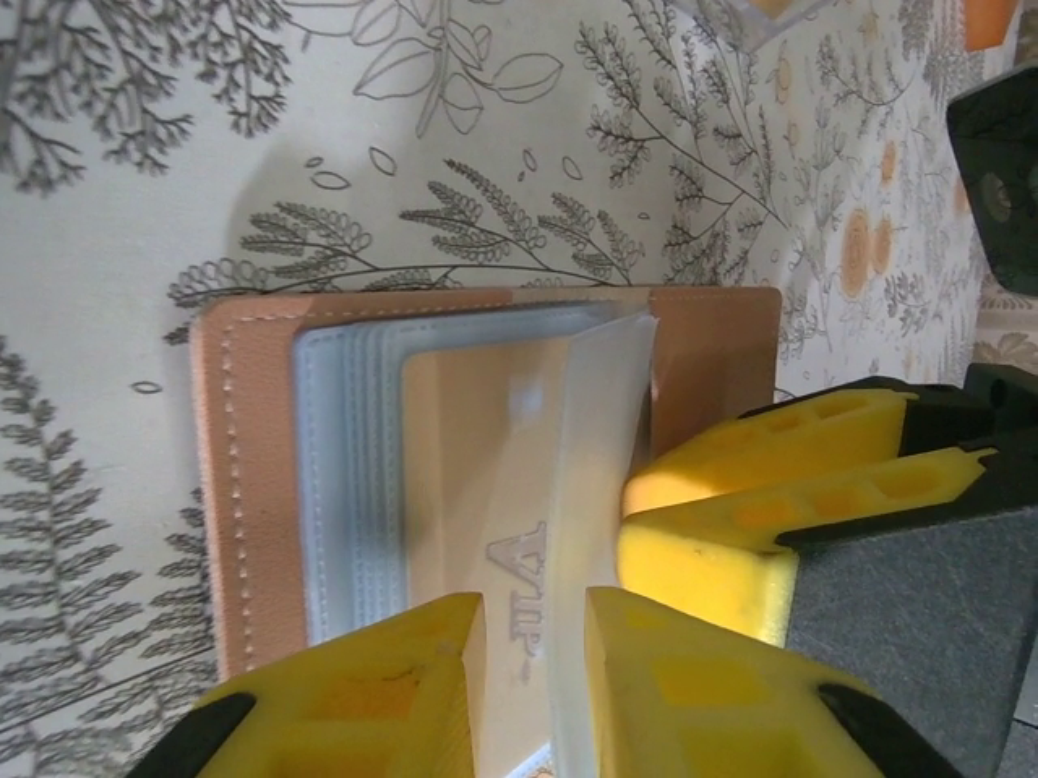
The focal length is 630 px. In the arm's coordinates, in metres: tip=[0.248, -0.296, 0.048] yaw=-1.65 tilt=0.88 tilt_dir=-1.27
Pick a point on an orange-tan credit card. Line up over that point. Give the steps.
Orange-tan credit card: pixel (463, 470)
Where the gripper would land: (448, 581)
Error right in the picture ≈ 0.003 m
Error up in the picture ≈ 0.019 m
Picture right, in the arm's axes = (cos(yaw), sin(yaw)) = (cos(-1.65), sin(-1.65)) = (-0.079, -0.997)
Picture up, in the arm's axes = (-sin(yaw), cos(yaw)) = (0.997, -0.079)
Move = error right × picture right + error up × picture up = 0.003 × (-0.079, -0.997) + 0.019 × (0.997, -0.079) = (0.019, -0.004) m
Goal = tip + move = (0.248, -0.296) + (0.019, -0.004) = (0.267, -0.300) m
Length of the move = √(0.019² + (-0.004)²) = 0.019 m
Lined up before moving (within 0.02 m)? 0.019 < 0.02, so yes
